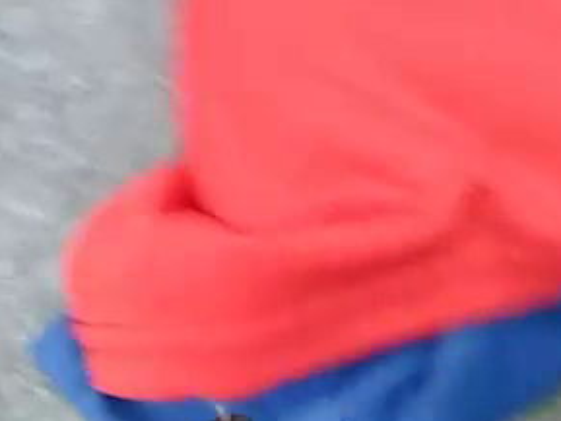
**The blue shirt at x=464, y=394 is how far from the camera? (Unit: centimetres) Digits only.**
20.1

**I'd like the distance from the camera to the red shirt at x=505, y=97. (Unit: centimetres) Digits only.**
18.6

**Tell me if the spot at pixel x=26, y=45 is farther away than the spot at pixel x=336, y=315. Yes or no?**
Yes.

